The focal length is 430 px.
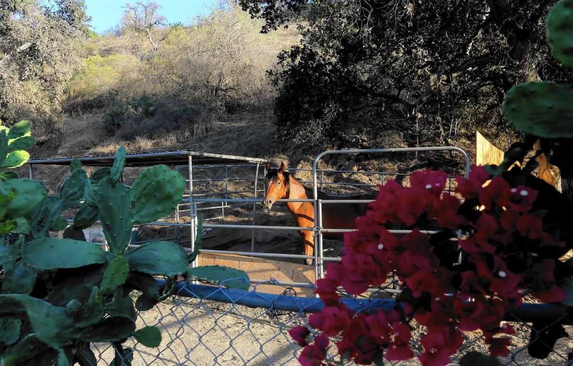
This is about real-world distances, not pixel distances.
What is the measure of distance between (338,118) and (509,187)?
36.7 feet

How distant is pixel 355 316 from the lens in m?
0.88

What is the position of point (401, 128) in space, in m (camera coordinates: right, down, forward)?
(3.23, -1.52, 12.04)

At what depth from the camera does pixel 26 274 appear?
4.10 feet

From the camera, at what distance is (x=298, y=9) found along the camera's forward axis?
30.1 ft

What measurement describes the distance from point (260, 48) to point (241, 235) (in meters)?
10.9

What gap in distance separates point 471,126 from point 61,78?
16.2 m

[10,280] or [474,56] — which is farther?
[474,56]

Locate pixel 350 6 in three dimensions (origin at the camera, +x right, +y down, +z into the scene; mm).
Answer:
(1166, -3196, 7797)

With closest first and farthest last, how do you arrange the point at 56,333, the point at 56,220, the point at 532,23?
the point at 56,333
the point at 56,220
the point at 532,23

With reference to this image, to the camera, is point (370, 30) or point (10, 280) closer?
point (10, 280)

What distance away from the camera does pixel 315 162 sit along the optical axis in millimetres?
5109

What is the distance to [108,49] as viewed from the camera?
128 feet

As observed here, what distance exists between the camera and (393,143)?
39.2ft

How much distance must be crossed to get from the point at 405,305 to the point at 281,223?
399 inches

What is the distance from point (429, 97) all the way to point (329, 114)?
2.55m

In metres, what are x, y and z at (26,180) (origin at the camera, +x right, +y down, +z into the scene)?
(-0.71, -0.01, 1.16)

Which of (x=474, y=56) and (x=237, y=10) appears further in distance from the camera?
(x=237, y=10)

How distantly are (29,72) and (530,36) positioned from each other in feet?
57.9

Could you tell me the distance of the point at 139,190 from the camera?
1323mm

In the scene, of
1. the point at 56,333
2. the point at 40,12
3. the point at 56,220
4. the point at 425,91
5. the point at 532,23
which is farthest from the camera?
the point at 40,12

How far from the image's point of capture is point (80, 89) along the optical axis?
934 inches

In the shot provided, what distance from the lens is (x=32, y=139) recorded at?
2357 mm
